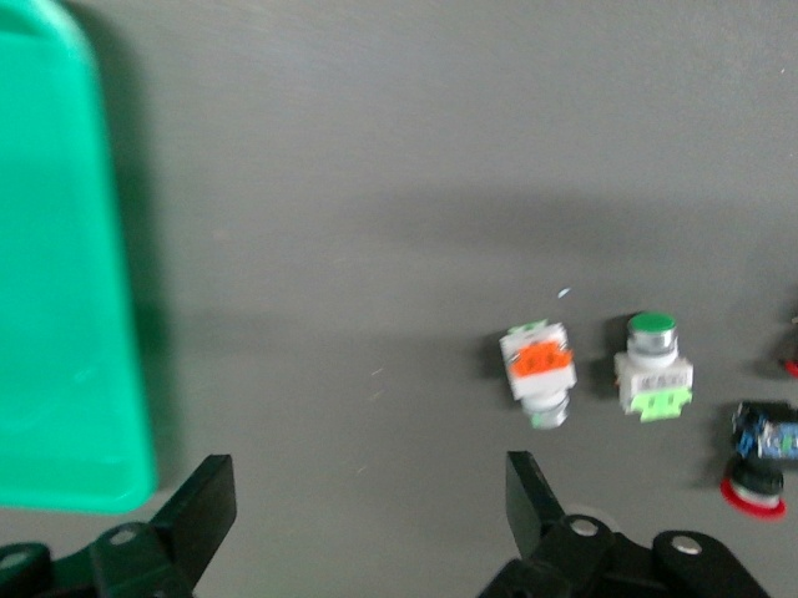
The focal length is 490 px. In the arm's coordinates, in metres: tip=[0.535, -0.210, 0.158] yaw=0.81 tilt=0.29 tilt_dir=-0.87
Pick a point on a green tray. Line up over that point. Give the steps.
Green tray: pixel (76, 445)
Where the gripper would land: (393, 310)
Offset right in the image ~ -0.241 m
Offset up in the image ~ -0.108 m
Image right, in the arm's axes = (cos(yaw), sin(yaw)) = (cos(0.81), sin(0.81)) = (0.689, 0.724)
Image up, in the arm's axes = (-sin(yaw), cos(yaw)) = (-0.724, 0.689)
Move = offset right * image right + offset up * image up = -0.241 * (0.689, 0.724) + (-0.108) * (-0.724, 0.689) = (-0.088, -0.249) m
New position = tip + move = (0.535, -0.210) + (-0.088, -0.249) = (0.447, -0.459) m
Distance to move = sqrt((-0.088)**2 + (-0.249)**2) = 0.264 m
Lined up already (within 0.02 m)? 0.264 >= 0.02, so no
